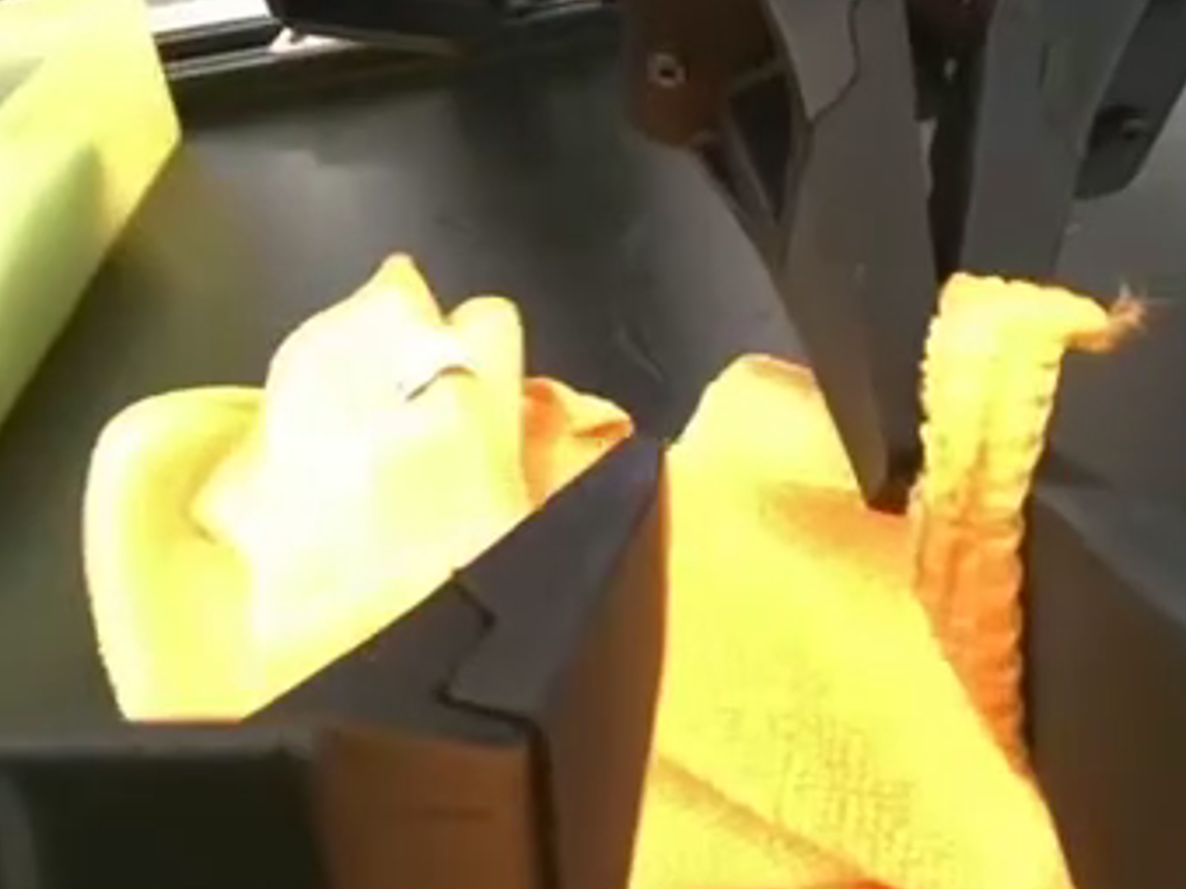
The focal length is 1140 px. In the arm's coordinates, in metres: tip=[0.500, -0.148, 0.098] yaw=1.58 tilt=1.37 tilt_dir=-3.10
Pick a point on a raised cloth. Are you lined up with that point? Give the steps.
Raised cloth: pixel (956, 411)
Where the gripper would land if lowered vertically: below the image
Offset right in the image ~ 0.012 m
Offset up in the image ~ -0.005 m, after correcting for the viewing angle (in raw pixels, the point is above the landing spot)
Image right, in the arm's axes = (cos(yaw), sin(yaw)) = (cos(1.58), sin(1.58)) = (-0.009, 1.000)
Image up, in the arm's axes = (-sin(yaw), cos(yaw)) = (-1.000, -0.009)
Move = offset right * image right + offset up * image up = 0.012 * (-0.009, 1.000) + (-0.005) * (-1.000, -0.009) = (0.005, 0.012) m
Goal = tip + move = (0.500, -0.148) + (0.005, 0.012) = (0.505, -0.136) m
Length of the move = sqrt(0.005**2 + 0.012**2) = 0.013 m
Lined up (within 0.02 m)? 0.013 < 0.02, so yes
